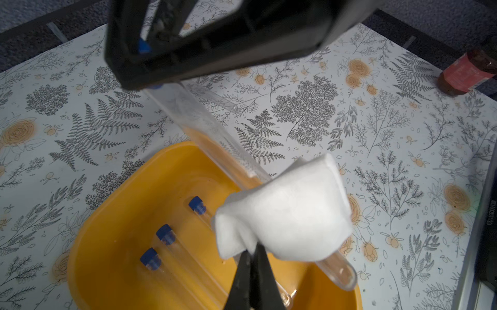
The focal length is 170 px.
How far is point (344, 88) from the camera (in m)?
0.338
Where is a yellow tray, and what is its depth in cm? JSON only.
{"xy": [109, 281], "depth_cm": 16.4}
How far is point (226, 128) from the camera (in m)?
0.283
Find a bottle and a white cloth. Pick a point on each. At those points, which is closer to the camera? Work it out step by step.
Bottle: pixel (456, 73), depth ≈ 32.2 cm
White cloth: pixel (314, 216), depth ≈ 7.6 cm
Compare the depths: 7.6 < 32.2
Closer to the camera: white cloth
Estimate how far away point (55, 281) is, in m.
0.193
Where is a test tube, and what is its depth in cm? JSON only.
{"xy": [151, 260], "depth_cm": 19.2}
